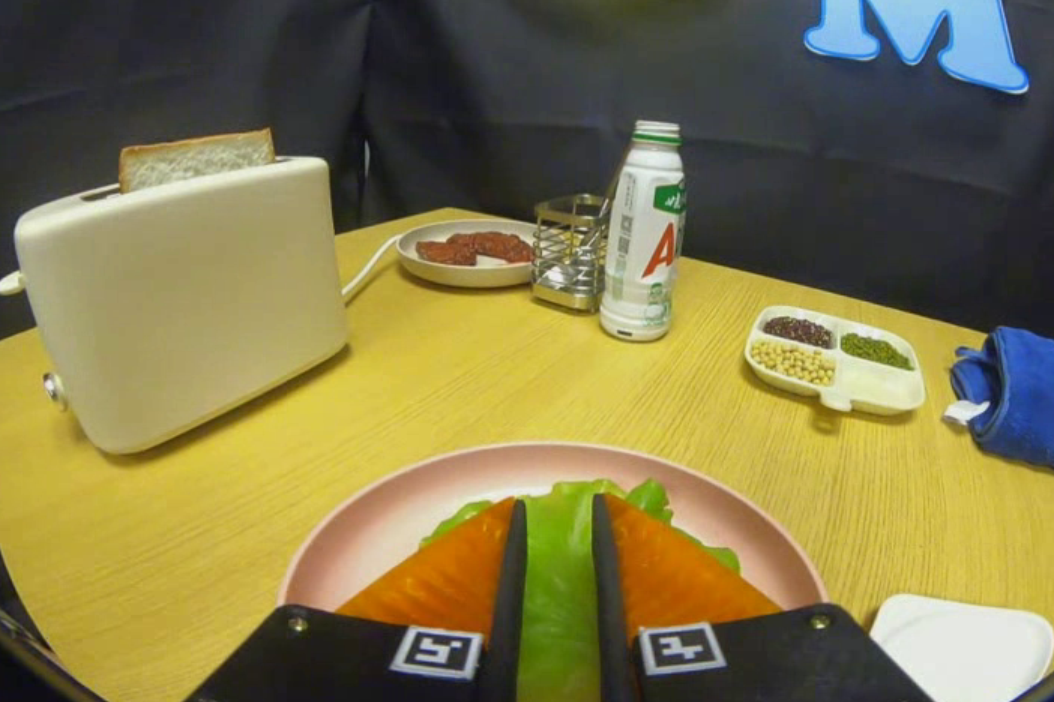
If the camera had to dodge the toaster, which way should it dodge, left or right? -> Right
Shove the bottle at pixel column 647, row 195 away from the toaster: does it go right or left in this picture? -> Right
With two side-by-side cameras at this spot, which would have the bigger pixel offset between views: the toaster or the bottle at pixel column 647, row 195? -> The toaster
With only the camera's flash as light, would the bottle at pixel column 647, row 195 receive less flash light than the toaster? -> Yes
